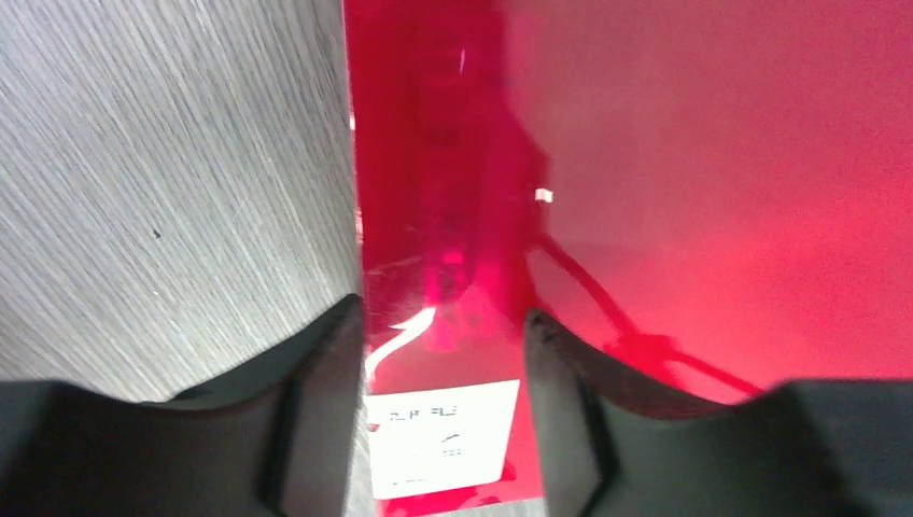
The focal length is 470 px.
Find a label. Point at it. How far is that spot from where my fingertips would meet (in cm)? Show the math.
Where the fingertips would meet: at (446, 317), depth ≈ 14.9 cm
Label: at (441, 436), depth ≈ 18.4 cm
Forward = object depth - fingertip depth = 18.4 - 14.9 = 3.5 cm
Right of the fingertips ≈ -0.3 cm
Down from the fingertips ≈ 5.2 cm
Total distance = √(forward² + right² + down²) = √(3.5² + (-0.3)² + 5.2²) = 6.3 cm
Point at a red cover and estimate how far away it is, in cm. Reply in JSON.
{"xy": [701, 162], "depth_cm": 13.3}
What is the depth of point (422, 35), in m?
0.107
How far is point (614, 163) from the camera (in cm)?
13.1
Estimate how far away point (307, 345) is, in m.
0.103
